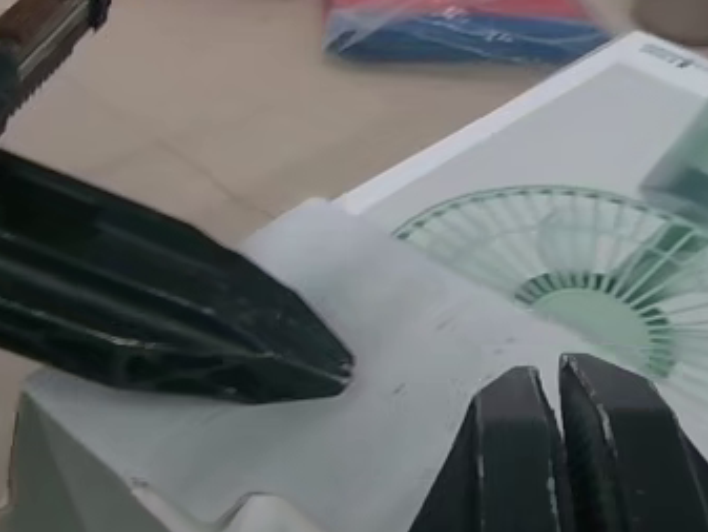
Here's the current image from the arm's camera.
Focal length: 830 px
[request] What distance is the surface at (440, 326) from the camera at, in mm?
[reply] 173 mm
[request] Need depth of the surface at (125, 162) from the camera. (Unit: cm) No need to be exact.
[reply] 40 cm
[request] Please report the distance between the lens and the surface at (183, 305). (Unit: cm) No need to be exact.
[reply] 14 cm
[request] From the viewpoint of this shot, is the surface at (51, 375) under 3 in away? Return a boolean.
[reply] False
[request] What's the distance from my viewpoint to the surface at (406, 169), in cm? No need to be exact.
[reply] 23 cm
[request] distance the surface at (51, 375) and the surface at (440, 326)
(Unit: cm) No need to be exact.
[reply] 8 cm
